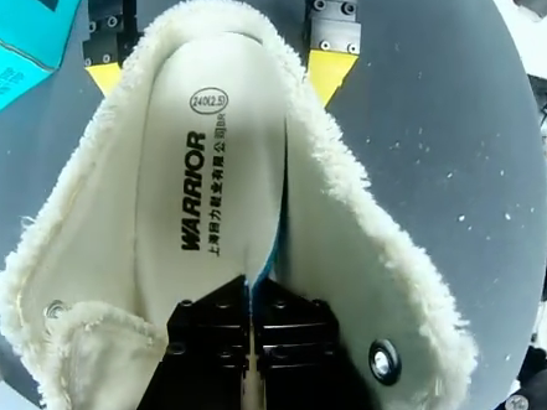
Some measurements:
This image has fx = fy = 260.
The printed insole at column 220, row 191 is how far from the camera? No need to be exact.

about 10 centimeters

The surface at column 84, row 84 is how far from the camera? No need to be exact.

about 13 centimeters

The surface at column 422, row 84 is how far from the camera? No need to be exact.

about 12 centimeters

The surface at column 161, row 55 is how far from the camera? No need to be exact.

about 8 centimeters

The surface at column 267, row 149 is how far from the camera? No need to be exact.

about 10 centimeters

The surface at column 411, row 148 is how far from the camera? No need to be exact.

about 12 centimeters

